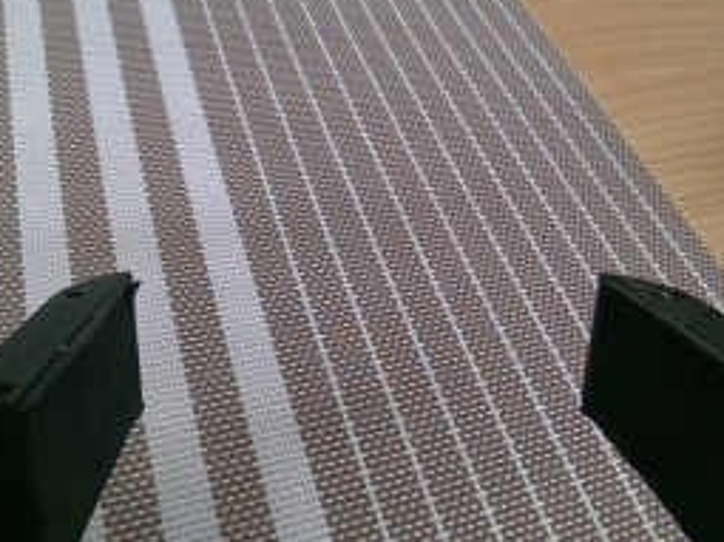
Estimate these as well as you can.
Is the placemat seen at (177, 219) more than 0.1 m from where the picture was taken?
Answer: yes
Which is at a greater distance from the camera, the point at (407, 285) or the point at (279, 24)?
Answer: I think the point at (279, 24).
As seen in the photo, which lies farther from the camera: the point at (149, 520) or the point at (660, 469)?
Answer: I think the point at (149, 520).
